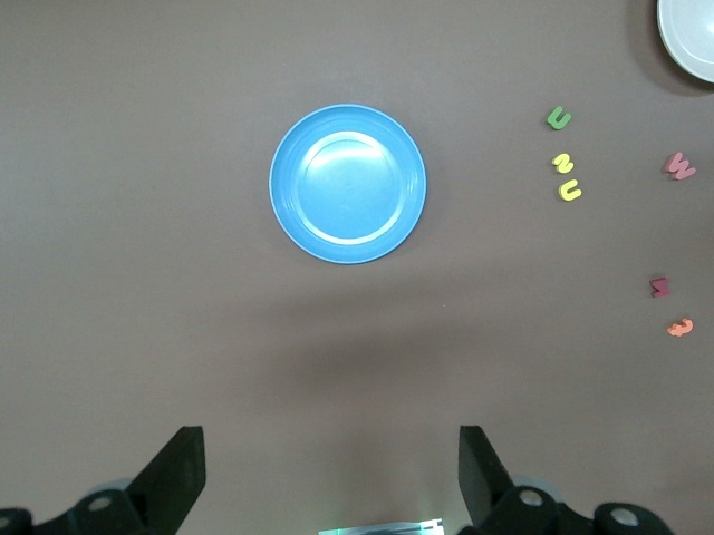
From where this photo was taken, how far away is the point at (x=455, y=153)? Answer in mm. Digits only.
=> 557
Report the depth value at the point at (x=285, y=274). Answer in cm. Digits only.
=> 58.9
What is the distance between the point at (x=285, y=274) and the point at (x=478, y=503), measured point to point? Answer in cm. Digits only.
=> 48.8
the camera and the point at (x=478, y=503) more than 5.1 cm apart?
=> yep
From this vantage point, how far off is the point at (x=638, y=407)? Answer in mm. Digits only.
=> 624
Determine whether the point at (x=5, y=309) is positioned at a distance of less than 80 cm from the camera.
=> yep
